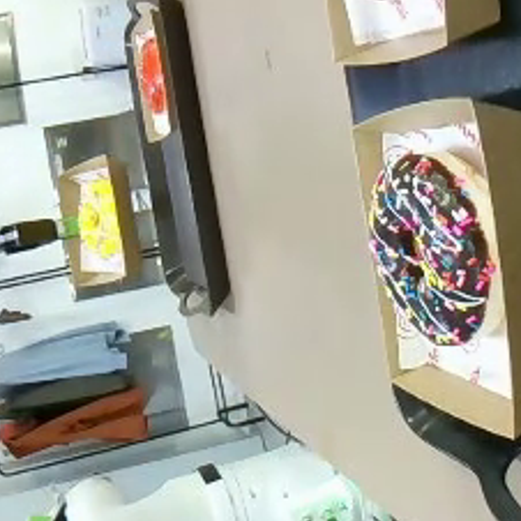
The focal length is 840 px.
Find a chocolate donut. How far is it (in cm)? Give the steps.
Location: (432, 254)
Opposite edges: (395, 160), (467, 340)
Span in pixels = sqrt((467 - 395)**2 + (340 - 160)**2) = 194 px
Real span ~ 9.0 cm
Distance = focal length * real span / span in pixels = 840 * 9.0 / 194 = 39.0 cm
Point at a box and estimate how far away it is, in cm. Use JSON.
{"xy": [508, 155], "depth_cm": 33.3}
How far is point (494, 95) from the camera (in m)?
0.359
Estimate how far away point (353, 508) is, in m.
1.078
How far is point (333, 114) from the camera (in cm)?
55.2
